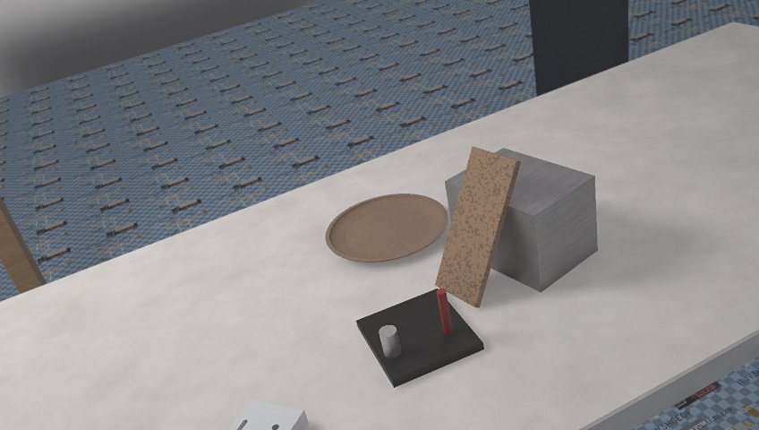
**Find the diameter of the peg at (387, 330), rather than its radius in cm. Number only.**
1.5

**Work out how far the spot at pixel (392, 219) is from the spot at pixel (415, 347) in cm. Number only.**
23.0

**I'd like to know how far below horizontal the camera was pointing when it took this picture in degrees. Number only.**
30

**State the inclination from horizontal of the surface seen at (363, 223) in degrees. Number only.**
0

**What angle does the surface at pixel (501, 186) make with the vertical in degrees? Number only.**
31

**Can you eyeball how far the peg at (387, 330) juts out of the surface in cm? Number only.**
2.4

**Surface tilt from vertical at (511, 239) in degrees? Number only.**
0

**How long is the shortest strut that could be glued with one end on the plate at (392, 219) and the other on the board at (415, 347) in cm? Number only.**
6.6

